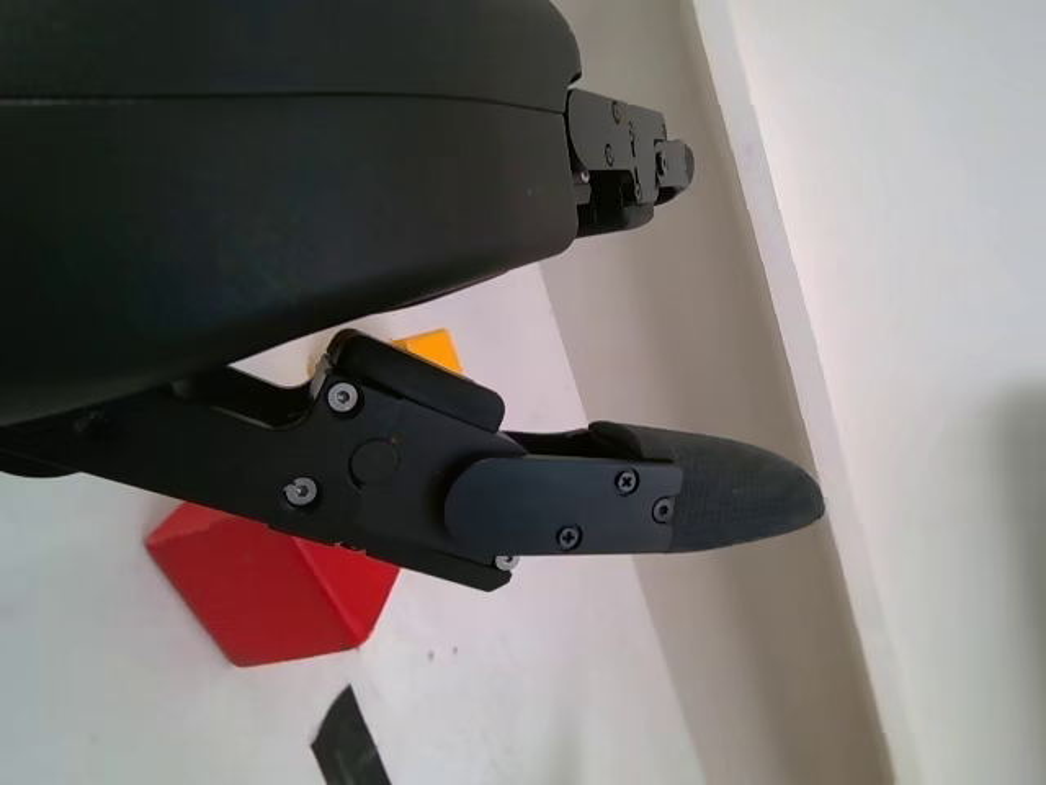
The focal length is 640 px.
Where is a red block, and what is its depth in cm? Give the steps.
Position in the image: (263, 579)
Opposite edges: (158, 568), (373, 631)
Size in pixels = sqrt((373 - 158)^2 + (631 - 568)^2) = 224 px
True size ≈ 5.9 cm
Depth = focal length * true size / size in pixels = 640 * 5.9 / 224 = 16.9 cm
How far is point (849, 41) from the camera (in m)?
0.57
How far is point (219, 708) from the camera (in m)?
0.17
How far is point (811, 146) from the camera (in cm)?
59.5
